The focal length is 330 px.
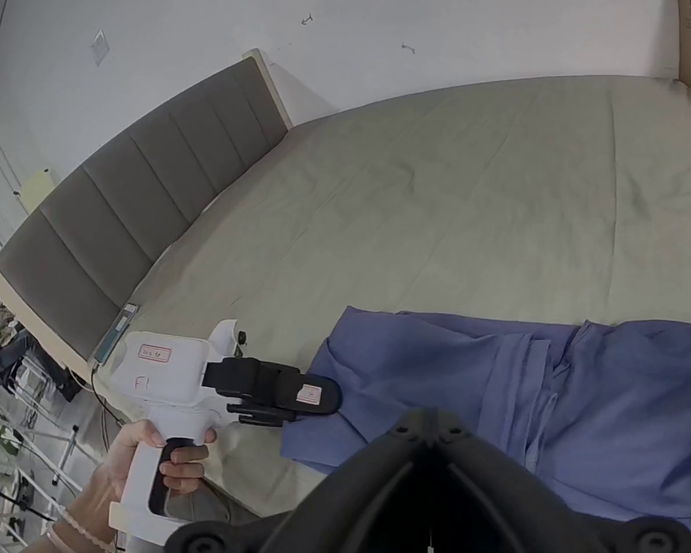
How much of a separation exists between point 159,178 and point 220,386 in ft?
2.67

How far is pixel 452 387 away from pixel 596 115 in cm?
66.1

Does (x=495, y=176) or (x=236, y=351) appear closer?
(x=236, y=351)

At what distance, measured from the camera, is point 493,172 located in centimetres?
48.1

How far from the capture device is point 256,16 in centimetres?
100.8

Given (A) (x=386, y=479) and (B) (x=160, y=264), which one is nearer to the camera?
(A) (x=386, y=479)

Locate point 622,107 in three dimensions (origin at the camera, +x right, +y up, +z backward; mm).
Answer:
(606, 401, -491)

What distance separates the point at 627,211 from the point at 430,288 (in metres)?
0.28

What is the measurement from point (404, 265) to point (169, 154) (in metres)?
0.83

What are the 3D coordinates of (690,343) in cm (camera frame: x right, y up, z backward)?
(27.4, -5.8, -15.8)

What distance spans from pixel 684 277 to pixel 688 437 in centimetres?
18.7

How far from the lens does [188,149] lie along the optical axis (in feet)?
3.01

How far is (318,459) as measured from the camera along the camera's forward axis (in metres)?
0.27

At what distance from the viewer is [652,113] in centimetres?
43.3

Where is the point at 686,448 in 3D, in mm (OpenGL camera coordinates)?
(238, -134, -124)

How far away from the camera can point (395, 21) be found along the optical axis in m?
0.87

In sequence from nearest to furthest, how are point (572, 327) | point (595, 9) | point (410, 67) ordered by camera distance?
point (572, 327), point (595, 9), point (410, 67)

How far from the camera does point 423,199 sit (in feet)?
1.65

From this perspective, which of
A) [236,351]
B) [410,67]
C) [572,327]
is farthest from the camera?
[410,67]

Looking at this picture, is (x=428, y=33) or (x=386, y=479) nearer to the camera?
(x=386, y=479)

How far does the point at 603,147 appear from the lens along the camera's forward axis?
415mm

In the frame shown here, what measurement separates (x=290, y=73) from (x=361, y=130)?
0.55 meters

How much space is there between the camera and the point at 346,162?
742 mm
